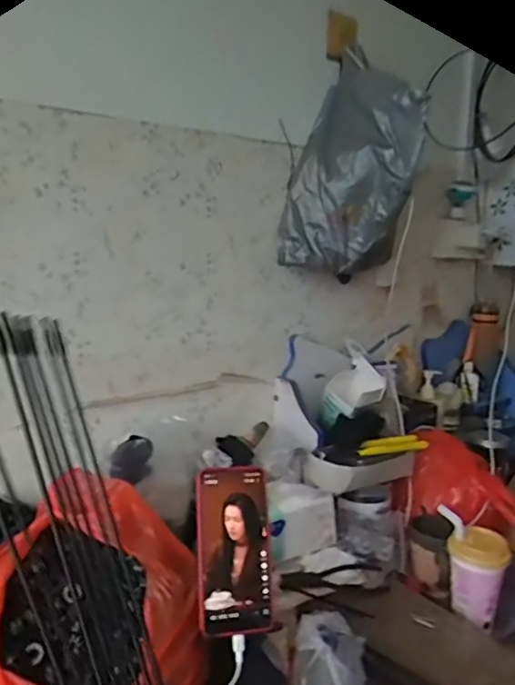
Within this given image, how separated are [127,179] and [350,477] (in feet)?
1.922

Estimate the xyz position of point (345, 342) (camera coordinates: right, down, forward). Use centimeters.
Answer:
(18.2, -0.1, 113.1)

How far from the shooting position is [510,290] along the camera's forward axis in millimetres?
1412

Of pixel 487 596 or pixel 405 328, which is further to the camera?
pixel 405 328

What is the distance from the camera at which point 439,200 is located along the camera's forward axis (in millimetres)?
1159

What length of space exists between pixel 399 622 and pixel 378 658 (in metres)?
0.094

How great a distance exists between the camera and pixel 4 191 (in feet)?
2.429

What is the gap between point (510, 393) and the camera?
4.612 feet

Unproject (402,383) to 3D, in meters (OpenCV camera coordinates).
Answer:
(0.328, 0.094, 1.235)

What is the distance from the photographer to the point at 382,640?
2.255ft

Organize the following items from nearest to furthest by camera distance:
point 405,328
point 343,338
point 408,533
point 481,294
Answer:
point 408,533, point 343,338, point 405,328, point 481,294

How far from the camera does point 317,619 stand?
62.1 centimetres

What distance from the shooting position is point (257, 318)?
102.7 cm

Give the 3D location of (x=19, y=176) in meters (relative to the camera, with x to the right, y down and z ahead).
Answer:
(-0.325, -0.227, 0.746)

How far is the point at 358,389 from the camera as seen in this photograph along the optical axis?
1047mm

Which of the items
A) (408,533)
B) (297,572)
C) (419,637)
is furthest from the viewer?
(408,533)

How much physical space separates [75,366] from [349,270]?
0.536 metres

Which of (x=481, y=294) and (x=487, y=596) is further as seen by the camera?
(x=481, y=294)

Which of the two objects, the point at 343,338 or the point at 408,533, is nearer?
the point at 408,533

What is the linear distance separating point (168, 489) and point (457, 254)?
34.37 inches

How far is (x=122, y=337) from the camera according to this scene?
2.871 feet

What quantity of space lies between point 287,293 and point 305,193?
19.3cm
